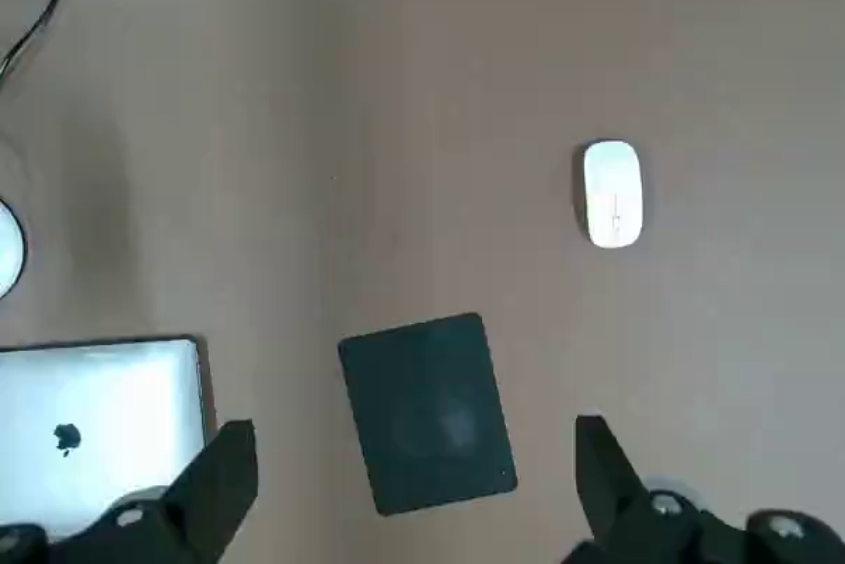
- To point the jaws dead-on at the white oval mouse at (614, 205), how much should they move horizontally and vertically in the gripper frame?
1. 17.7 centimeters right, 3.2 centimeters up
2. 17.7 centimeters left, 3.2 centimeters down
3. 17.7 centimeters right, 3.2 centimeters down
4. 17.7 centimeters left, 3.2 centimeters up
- 1.
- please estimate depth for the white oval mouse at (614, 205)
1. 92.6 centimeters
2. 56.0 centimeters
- 2.
